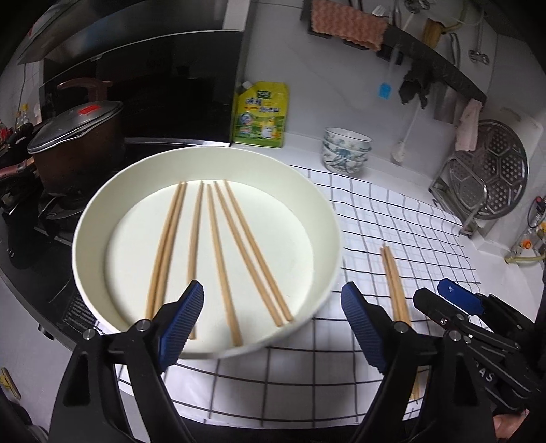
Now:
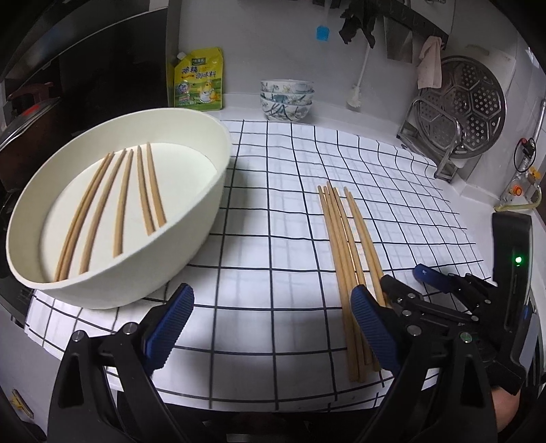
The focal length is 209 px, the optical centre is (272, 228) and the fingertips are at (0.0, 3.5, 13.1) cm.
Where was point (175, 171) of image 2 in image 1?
[265, 222]
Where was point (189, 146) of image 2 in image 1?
[269, 194]
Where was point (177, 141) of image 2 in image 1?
[256, 185]
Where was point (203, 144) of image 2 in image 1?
[289, 198]
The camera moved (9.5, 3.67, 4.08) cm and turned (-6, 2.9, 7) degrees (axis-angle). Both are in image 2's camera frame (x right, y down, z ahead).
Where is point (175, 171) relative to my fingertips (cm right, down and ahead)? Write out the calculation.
Match in image 1: (265, 222)
Lens distortion: too large to triangulate
Depth ≈ 23.7 cm
Right of the camera ≈ -12.3 cm
Down from the camera ≈ -7.2 cm
From the fingertips = (right, down, depth) - fingertips = (-12.3, -7.2, 23.7) - (0.0, 3.5, 13.1) = (-12.3, -10.7, 10.6) cm
Would closing now pinch that exact spot? no
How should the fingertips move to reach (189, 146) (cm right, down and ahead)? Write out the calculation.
Match in image 1: (269, 194)
Lens distortion: too large to triangulate
Depth ≈ 27.3 cm
Right of the camera ≈ -12.2 cm
Down from the camera ≈ -12.0 cm
From the fingertips = (right, down, depth) - fingertips = (-12.2, -12.0, 27.3) - (0.0, 3.5, 13.1) = (-12.2, -15.5, 14.2) cm
Would closing now pinch that exact spot? no
